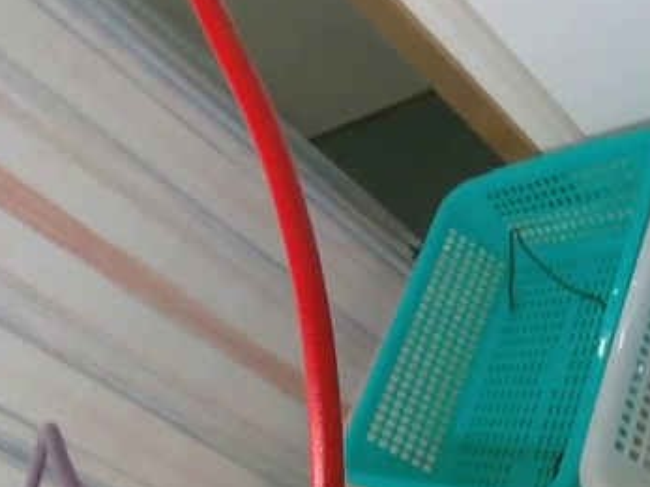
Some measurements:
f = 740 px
<question>Is point (413,188) in front of point (107,154), as seen from the camera? Format: JSON</question>
<answer>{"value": false}</answer>
<question>Between point (85,429) and point (244,339), how far is it (mm)? Format: JSON</question>
<answer>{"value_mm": 217}</answer>
<question>How far into the scene is point (244,339), counting from the camera (mm)? Format: JSON</question>
<answer>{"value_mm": 914}</answer>
<question>Give me the depth of point (486,57). Measure in mm. Format: JSON</question>
<answer>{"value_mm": 792}</answer>
<question>distance from camera to point (85,429) (mm)? Format: JSON</question>
<answer>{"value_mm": 794}</answer>
<question>For this photo, is point (323,433) or point (270,407) closer to the camera? Format: JSON</question>
<answer>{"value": "point (323,433)"}</answer>
